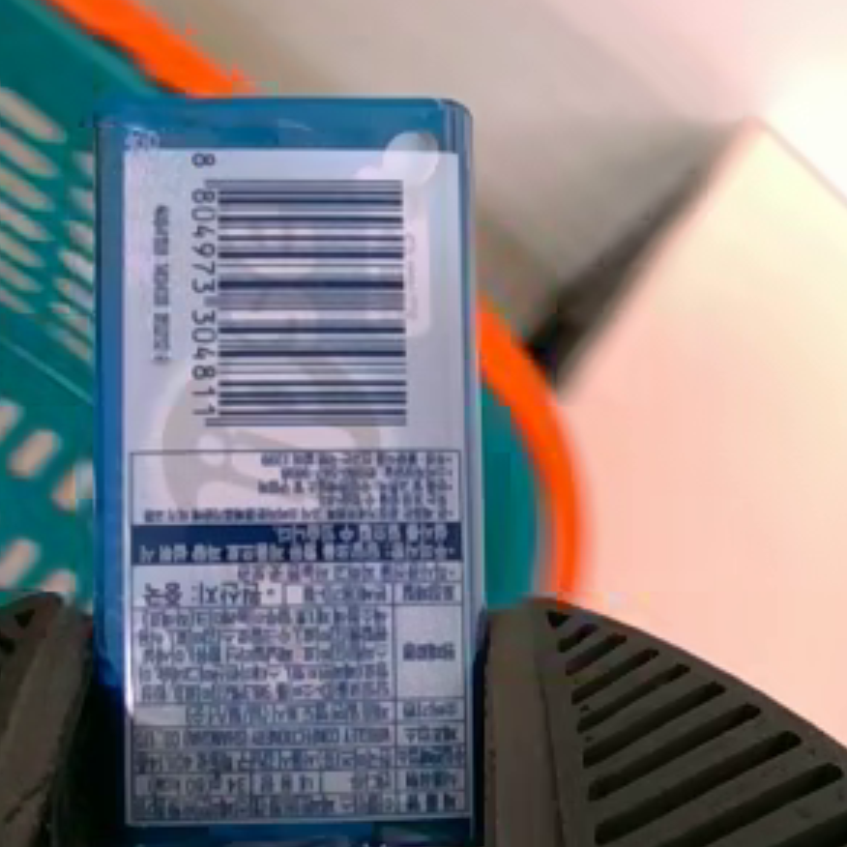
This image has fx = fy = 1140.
<question>Any idea how wide the barcode is?</question>
<answer>approximately 0.019 m</answer>
<question>Where along the depth axis is the barcode, counting from the camera?</question>
<answer>approximately 0.117 m</answer>
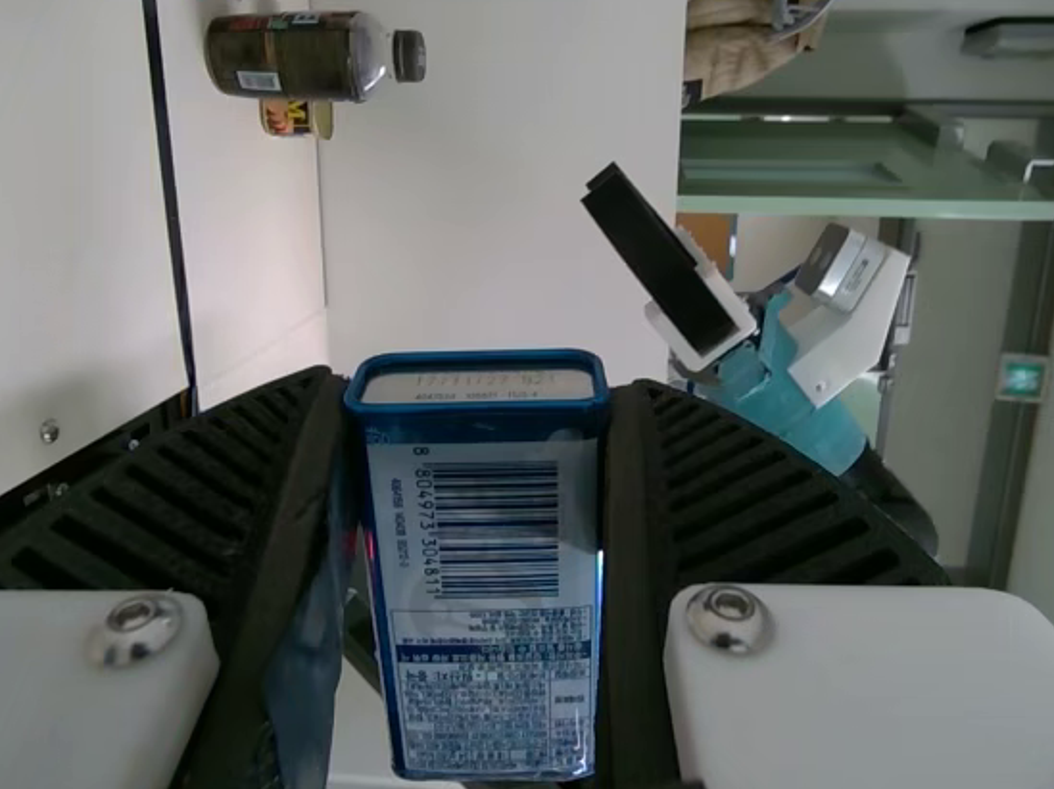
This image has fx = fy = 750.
<question>Any idea how wide the bottle at (310, 56) is?</question>
<answer>approximately 0.064 m</answer>
<question>Where along the depth axis is the bottle at (310, 56), counting from the camera?</question>
<answer>approximately 0.569 m</answer>
